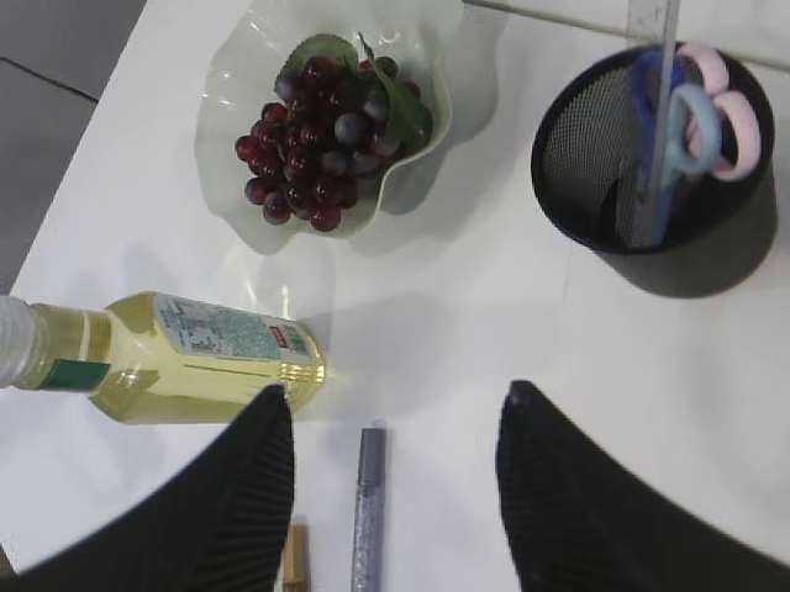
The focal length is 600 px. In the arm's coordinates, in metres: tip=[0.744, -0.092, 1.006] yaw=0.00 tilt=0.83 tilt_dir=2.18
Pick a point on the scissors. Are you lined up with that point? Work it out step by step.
Scissors: at (689, 101)
Where the gripper would land if lowered vertically: (616, 405)
Gap right in the picture ≈ 0.054 m
Gap up in the picture ≈ 0.100 m
Picture right, in the arm's axes = (cos(yaw), sin(yaw)) = (cos(0.00), sin(0.00)) = (1.000, 0.000)
Picture up, in the arm's axes = (-sin(yaw), cos(yaw)) = (0.000, 1.000)
Move = gap right × picture right + gap up × picture up = 0.054 × (1.000, 0.000) + 0.100 × (0.000, 1.000) = (0.054, 0.100) m
Target = tip + move = (0.744, -0.092) + (0.054, 0.100) = (0.798, 0.008) m
Distance to move = √(0.054² + 0.100²) = 0.114 m
Lined up (within 0.02 m)? 0.114 ≥ 0.02, so no
